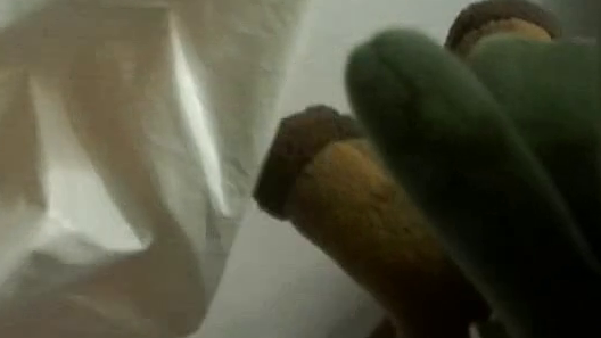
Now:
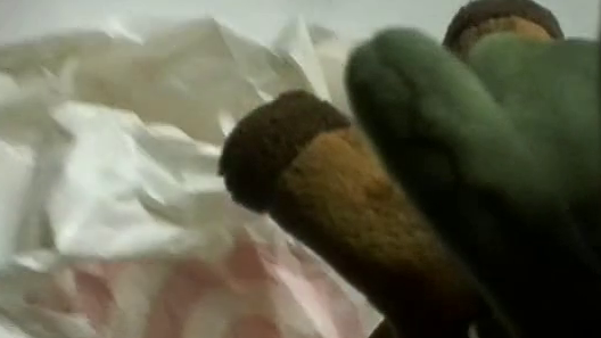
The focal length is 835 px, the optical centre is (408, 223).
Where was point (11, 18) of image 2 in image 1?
out of view
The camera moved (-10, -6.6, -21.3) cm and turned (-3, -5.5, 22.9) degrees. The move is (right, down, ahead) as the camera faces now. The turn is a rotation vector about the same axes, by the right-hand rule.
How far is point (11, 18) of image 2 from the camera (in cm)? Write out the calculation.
In image 1: out of view, so can't triangulate
Depth ≈ 45.9 cm
